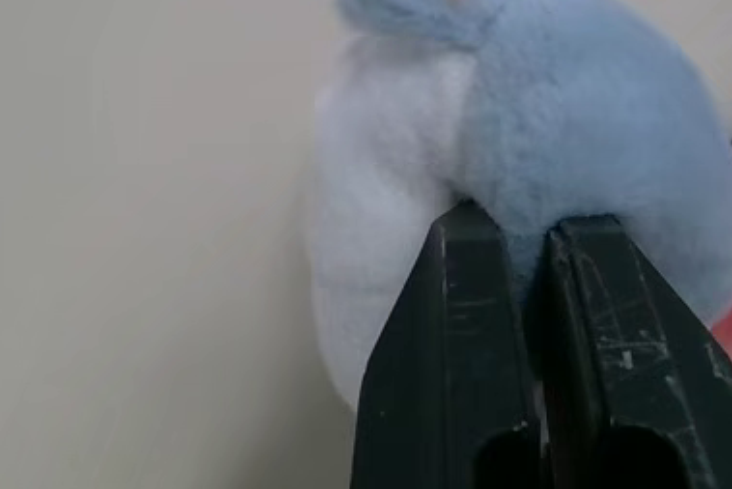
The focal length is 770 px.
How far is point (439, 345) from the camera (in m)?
0.07
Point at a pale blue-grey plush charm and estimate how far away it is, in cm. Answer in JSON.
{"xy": [497, 84], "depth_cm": 9.2}
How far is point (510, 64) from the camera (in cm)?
9.3
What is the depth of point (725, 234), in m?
0.11
